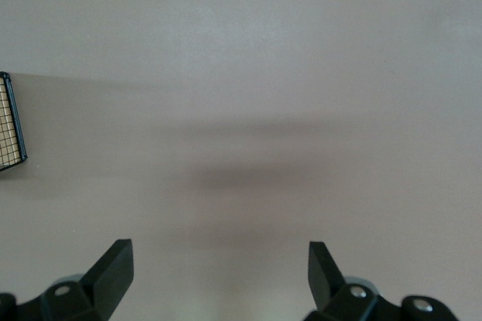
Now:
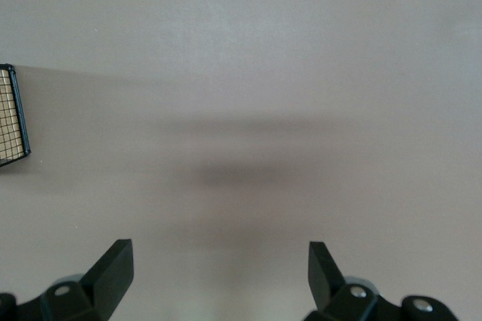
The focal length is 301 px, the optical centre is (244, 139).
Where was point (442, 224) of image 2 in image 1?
[436, 219]
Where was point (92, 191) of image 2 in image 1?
[89, 194]
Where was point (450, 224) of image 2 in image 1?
[444, 219]
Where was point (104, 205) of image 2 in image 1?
[101, 208]
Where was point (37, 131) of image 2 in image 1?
[33, 137]
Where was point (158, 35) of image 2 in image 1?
[149, 39]
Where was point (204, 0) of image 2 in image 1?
[193, 4]
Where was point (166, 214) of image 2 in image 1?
[162, 216]
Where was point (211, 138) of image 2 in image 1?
[204, 140]
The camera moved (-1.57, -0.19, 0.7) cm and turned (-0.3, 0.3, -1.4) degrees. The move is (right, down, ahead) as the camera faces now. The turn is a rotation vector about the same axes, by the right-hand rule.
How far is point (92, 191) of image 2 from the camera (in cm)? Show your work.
Same point in image 1: (89, 194)
Lens distortion: small
Without the rotation = (89, 194) rotated by (0.3, -0.3, 1.4) degrees = (86, 189)
Parallax in x = 86 - 92 = -6 px, too small to triangulate
Depth by eye: about 55.3 cm
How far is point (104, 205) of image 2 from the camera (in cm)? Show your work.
Same point in image 1: (101, 208)
Lens distortion: small
Without the rotation = (101, 208) rotated by (0.3, -0.3, 1.4) degrees = (98, 203)
Parallax in x = 98 - 104 = -6 px, too small to triangulate
Depth by eye: about 55.9 cm
